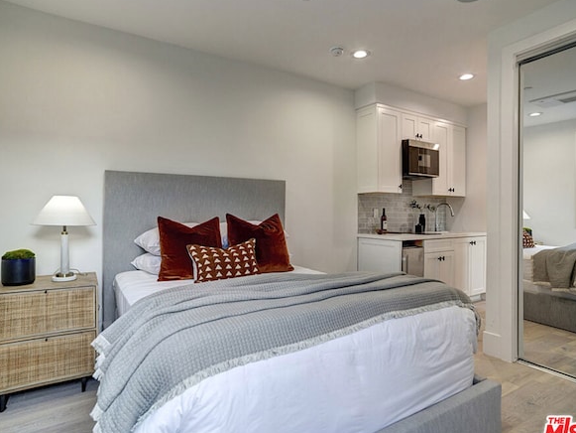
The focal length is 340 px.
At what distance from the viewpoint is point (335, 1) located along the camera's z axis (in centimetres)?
243

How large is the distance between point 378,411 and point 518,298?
80.9 inches

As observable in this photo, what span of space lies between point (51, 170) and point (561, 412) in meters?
3.74

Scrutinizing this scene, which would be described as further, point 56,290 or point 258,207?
point 258,207

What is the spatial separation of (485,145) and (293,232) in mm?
3002

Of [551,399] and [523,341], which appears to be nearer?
[551,399]

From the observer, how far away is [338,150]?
4.07m

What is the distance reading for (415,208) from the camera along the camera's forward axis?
15.8 ft

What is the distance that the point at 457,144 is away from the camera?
4.81 meters

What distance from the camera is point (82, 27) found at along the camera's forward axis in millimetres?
2650

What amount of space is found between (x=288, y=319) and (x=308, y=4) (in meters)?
2.23

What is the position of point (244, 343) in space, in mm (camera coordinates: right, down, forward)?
(-150, 434, 1178)

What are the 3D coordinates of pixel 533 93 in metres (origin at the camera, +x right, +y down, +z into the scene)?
(1.98, -0.99, 2.83)

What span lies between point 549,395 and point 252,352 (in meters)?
2.24

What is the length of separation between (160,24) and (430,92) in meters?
3.20

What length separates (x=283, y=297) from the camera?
153 cm

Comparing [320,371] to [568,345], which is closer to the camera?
[320,371]

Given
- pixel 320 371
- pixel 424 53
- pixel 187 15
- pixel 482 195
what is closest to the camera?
pixel 320 371

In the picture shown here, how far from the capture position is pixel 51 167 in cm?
253

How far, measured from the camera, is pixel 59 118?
101 inches

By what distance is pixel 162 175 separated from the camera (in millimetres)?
2918

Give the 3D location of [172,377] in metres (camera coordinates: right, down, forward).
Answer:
(-0.36, 0.50, 1.06)

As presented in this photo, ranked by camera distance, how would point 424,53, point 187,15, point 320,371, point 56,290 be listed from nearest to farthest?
point 320,371, point 56,290, point 187,15, point 424,53
